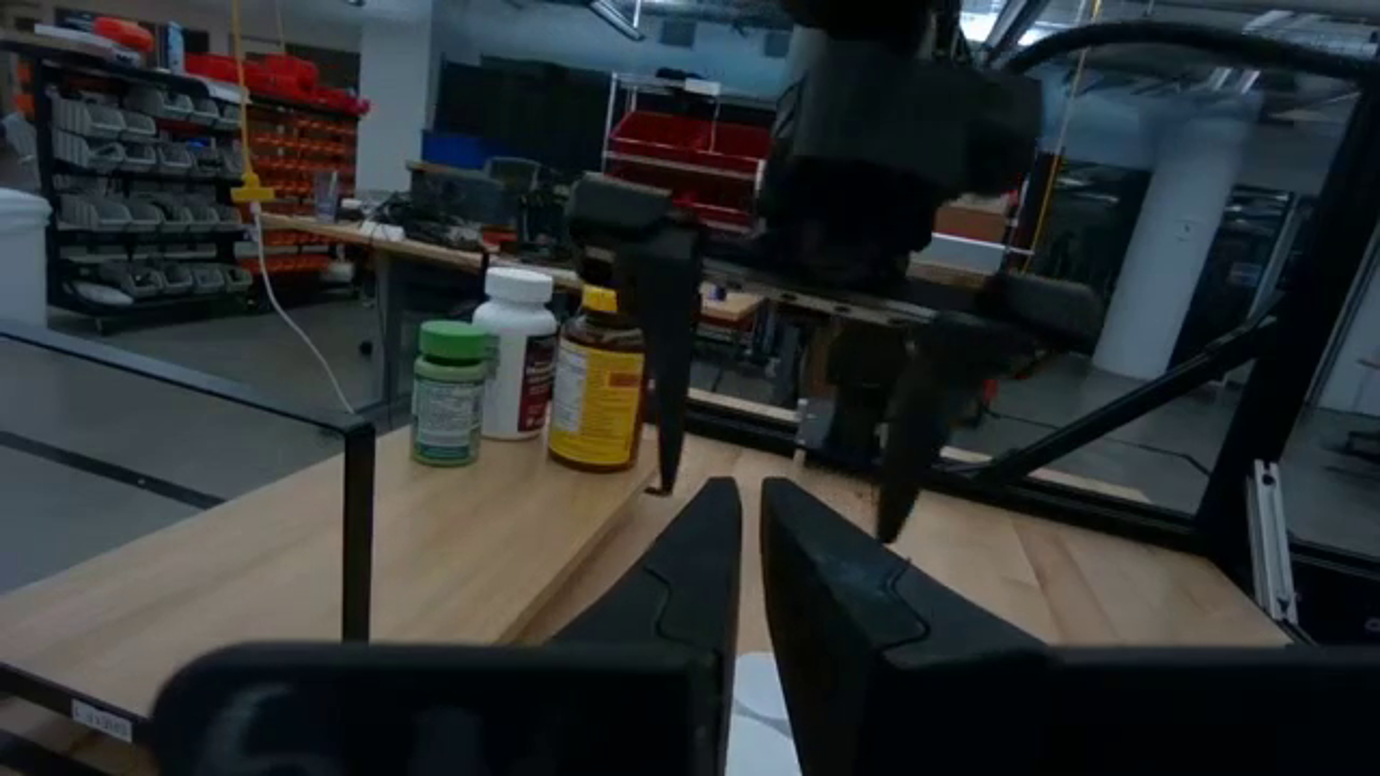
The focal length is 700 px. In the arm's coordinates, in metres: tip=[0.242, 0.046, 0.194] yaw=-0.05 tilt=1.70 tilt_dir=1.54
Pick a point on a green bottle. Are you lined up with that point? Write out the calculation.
Green bottle: pixel (447, 376)
Going straight down, the gripper lands: below the picture
Error right in the picture: about -0.166 m
Error up in the picture: about 0.358 m
Picture right, in the arm's axes = (cos(yaw), sin(yaw)) = (cos(-0.05), sin(-0.05)) = (0.999, -0.050)
Picture up, in the arm's axes = (-sin(yaw), cos(yaw)) = (0.050, 0.999)
Move = error right * picture right + error up * picture up = -0.166 * (0.999, -0.050) + 0.358 * (0.050, 0.999) = (-0.148, 0.366) m
Goal = tip + move = (0.242, 0.046) + (-0.148, 0.366) = (0.094, 0.412) m
Distance to move = sqrt((-0.148)^2 + 0.366^2) = 0.395 m
Lined up (within 0.02 m)? 0.395 >= 0.02, so no
